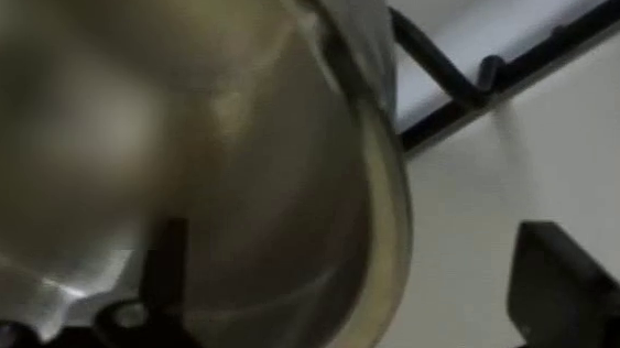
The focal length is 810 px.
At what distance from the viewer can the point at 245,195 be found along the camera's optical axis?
219 millimetres

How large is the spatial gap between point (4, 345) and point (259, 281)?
0.108 metres

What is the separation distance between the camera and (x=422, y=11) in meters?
0.280

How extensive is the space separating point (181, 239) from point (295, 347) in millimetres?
54

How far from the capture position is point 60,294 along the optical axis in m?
0.228

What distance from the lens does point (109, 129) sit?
23.0 centimetres

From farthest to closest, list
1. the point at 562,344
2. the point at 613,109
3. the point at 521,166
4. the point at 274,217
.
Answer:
the point at 521,166 → the point at 613,109 → the point at 274,217 → the point at 562,344

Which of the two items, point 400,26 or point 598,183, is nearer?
point 400,26

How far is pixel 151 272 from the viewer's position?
0.442 feet

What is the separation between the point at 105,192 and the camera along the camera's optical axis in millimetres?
230

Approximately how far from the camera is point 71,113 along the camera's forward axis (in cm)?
22.8

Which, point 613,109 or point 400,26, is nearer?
point 400,26

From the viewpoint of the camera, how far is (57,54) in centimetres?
22.3

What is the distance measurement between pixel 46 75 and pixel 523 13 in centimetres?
14.9

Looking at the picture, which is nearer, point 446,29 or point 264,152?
point 264,152

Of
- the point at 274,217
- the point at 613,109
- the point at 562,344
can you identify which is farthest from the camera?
the point at 613,109

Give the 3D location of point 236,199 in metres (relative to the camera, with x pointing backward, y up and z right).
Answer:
(-0.220, -0.007, -0.020)

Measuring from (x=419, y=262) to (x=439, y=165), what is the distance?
0.049 meters

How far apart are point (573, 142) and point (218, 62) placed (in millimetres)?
122

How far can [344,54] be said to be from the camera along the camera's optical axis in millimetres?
127

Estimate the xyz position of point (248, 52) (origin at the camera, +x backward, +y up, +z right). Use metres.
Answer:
(-0.218, 0.033, -0.017)

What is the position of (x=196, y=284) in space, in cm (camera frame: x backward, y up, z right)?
(-22.0, -3.0, -3.1)
